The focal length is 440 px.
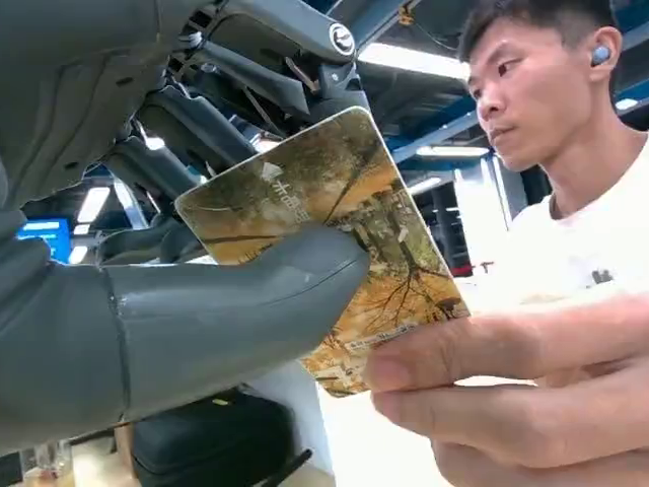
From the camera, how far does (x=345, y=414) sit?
0.25 meters

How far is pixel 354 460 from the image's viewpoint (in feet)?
0.82

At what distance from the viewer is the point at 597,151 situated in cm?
47.6

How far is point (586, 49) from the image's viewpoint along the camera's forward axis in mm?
450

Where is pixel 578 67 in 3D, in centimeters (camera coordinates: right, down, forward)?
(26.4, -18.3, 45.4)

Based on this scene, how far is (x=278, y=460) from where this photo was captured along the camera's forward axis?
60.1cm

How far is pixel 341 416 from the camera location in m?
0.25

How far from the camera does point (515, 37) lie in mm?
461

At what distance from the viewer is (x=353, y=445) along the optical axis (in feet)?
0.83

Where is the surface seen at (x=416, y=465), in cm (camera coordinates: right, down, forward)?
(5.6, 13.4, 26.5)

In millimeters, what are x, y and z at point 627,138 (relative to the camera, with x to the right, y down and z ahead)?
(328, -114, 473)

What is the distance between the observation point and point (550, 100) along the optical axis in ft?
1.53
